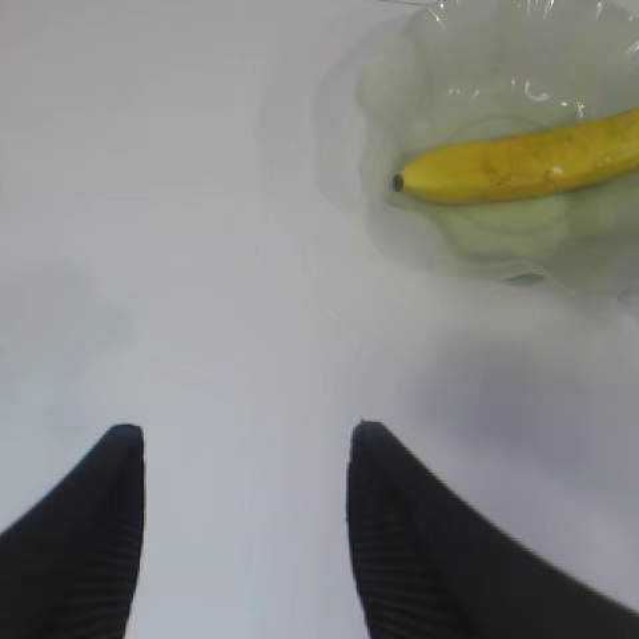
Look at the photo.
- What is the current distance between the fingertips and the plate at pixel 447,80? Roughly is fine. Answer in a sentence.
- The gap from the gripper tips to the plate at pixel 447,80 is around 40 centimetres.
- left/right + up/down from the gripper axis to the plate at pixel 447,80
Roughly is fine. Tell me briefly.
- It's 14 centimetres right and 5 centimetres up.
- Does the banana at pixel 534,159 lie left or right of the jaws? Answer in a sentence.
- From the hand's current position, the banana at pixel 534,159 is to the right.
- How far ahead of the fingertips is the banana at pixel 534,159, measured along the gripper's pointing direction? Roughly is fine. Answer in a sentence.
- Counting only the direction the gripper points, the banana at pixel 534,159 is ahead of the jaw tips by 31 centimetres.
